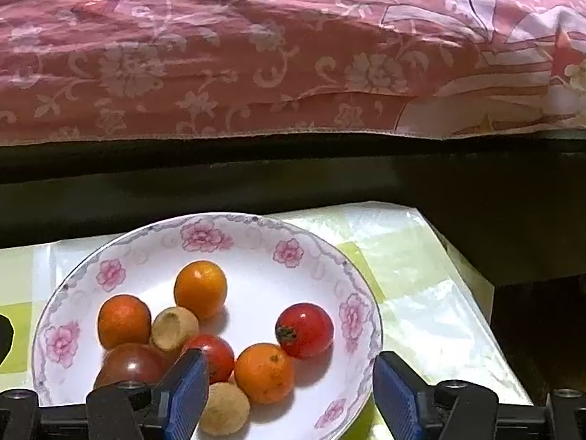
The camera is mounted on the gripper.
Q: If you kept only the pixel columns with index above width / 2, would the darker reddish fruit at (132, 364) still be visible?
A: No
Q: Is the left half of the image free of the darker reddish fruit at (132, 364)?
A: No
